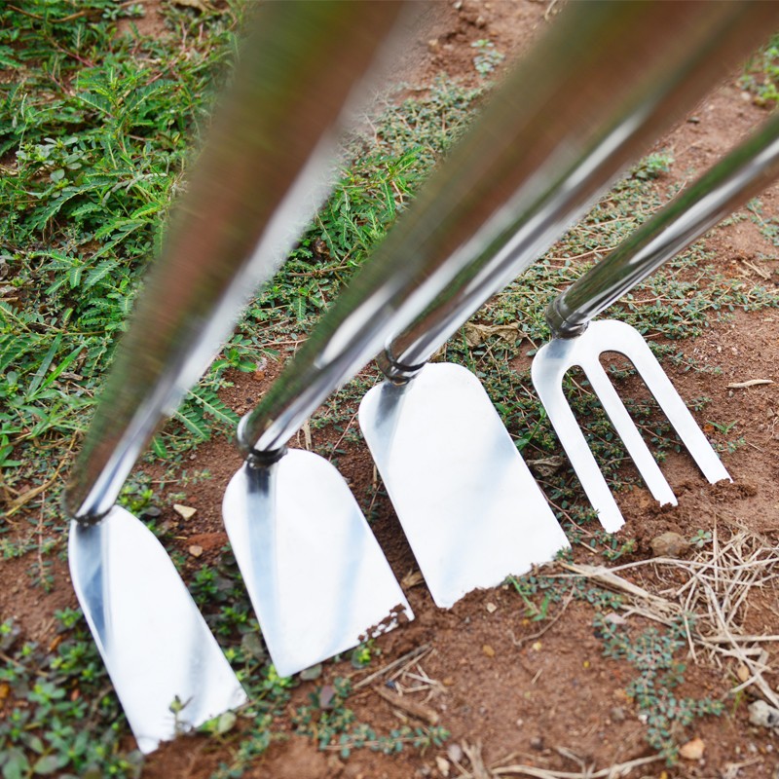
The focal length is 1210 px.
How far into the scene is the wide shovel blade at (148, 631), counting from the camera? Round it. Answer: The wide shovel blade at (148, 631) sits about 86 cm away.
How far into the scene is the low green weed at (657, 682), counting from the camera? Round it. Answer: Approximately 87 cm.
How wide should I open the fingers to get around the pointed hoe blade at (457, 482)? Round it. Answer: 11 cm
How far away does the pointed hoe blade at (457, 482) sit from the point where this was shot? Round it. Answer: It's roughly 96 cm from the lens.
